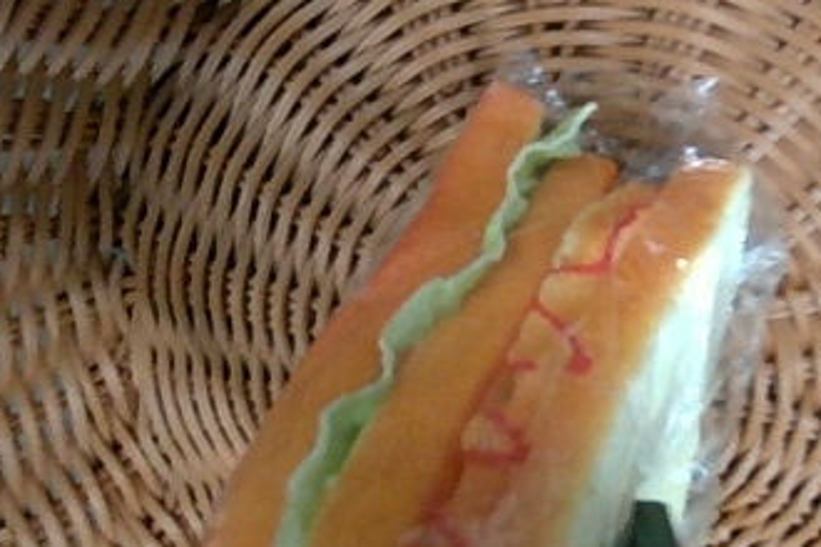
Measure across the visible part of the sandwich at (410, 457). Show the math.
Real span ≈ 5.2 cm
Edge pixels: (261, 418), (627, 514)
Span in the image = √((627 − 261)² + (514 − 418)²) = 378 px
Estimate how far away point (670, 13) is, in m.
0.188
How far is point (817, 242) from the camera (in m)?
0.194
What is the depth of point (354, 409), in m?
0.131
